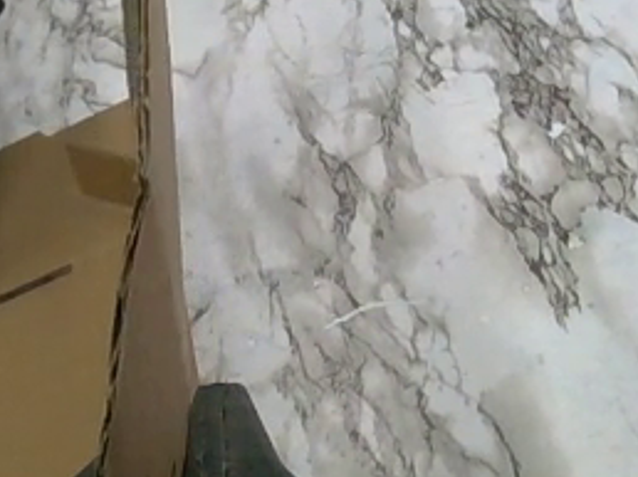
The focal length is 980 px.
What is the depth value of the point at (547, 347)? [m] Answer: 0.363 meters
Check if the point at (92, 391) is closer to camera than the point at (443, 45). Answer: yep
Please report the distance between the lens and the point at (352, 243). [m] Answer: 0.389 meters
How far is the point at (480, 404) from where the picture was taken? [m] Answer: 0.351 meters
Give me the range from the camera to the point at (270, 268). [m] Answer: 0.383 meters
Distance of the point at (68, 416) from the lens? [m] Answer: 0.320 meters
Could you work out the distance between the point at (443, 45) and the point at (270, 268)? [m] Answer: 0.137 meters
